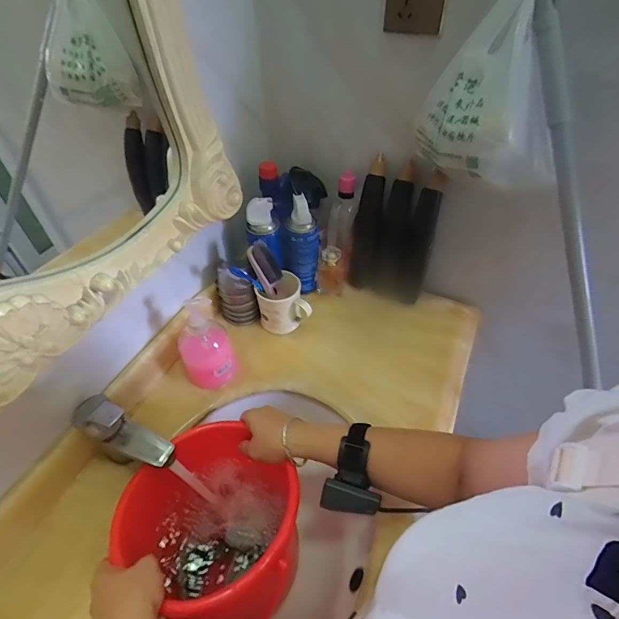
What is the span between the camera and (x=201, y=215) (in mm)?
602

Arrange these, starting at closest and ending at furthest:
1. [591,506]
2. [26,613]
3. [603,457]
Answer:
[591,506]
[603,457]
[26,613]

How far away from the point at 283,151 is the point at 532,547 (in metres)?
0.698

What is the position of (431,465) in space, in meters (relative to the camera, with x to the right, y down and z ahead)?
(0.138, 0.177, 0.443)

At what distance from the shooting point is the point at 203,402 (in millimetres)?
643

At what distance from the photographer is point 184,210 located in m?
0.576

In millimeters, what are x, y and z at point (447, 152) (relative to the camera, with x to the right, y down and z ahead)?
(186, -213, 526)

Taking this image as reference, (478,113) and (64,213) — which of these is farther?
(64,213)

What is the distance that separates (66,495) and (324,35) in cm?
79.8

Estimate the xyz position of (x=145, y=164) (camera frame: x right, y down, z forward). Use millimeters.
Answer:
(-376, -332, 895)

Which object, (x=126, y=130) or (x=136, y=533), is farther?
(x=126, y=130)

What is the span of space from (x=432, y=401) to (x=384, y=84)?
1.647 ft

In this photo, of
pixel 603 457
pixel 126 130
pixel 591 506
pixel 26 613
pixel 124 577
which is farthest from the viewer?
pixel 126 130

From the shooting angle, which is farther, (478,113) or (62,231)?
(62,231)

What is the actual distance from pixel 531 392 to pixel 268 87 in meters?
0.798

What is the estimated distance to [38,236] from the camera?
1.946 m

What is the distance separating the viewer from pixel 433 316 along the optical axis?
2.508 feet

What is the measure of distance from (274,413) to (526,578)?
37.4 centimetres

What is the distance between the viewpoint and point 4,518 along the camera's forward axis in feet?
1.570

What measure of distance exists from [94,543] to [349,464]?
0.351 metres

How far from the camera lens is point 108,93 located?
0.758 meters

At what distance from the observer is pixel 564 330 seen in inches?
28.84

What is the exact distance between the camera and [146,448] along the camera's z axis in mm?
509
